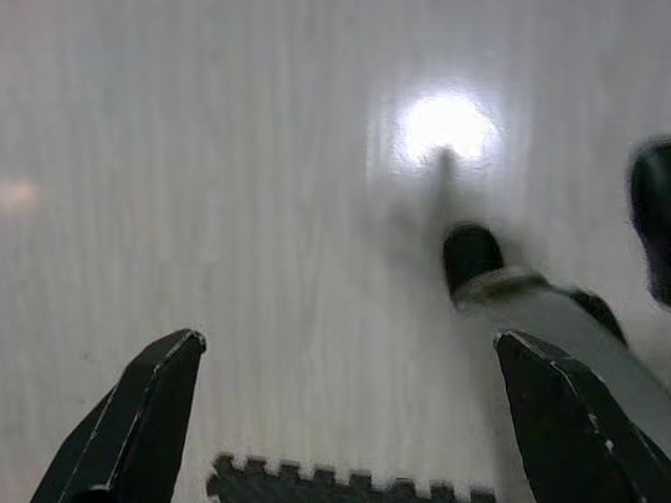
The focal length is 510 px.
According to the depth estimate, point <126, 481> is 0.068 meters from the camera.
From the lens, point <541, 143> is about 0.627 meters away.
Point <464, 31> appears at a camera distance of 0.631 meters.
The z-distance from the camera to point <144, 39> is 0.720 meters.
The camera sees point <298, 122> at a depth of 0.695 meters.
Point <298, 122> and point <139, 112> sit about 0.246 meters from each other.
